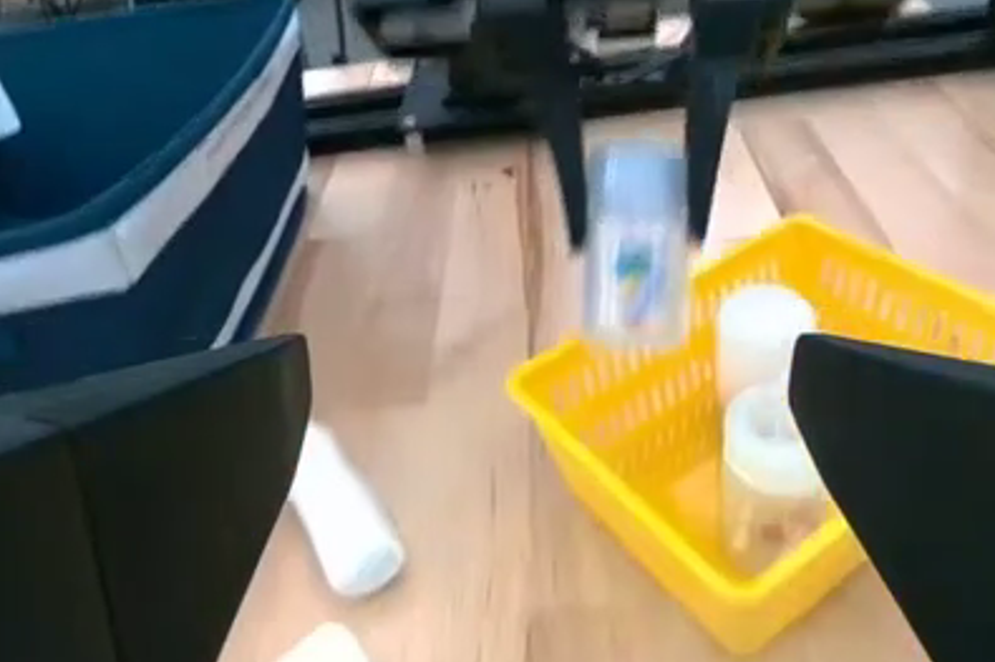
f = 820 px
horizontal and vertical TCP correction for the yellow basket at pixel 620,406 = right: 1.5 in, down: 4.2 in
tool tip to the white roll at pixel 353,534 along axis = 5.4 in
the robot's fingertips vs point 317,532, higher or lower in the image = higher
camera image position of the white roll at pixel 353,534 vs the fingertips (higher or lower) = lower
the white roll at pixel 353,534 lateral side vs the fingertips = left
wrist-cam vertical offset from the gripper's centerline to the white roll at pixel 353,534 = down: 5.6 in
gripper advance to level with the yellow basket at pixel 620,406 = 6.5 in
